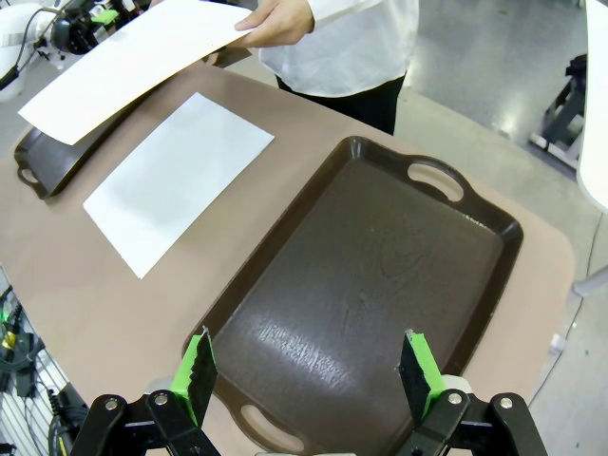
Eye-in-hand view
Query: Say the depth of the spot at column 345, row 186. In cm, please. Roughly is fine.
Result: about 47 centimeters
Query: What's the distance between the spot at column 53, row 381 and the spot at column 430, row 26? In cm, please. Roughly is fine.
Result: about 270 centimeters
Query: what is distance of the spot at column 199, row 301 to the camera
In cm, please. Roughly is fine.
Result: about 43 centimeters
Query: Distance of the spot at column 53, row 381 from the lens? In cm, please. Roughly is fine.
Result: about 54 centimeters
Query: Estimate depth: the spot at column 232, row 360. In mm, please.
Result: about 391 millimeters
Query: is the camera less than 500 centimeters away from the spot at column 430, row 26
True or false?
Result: true
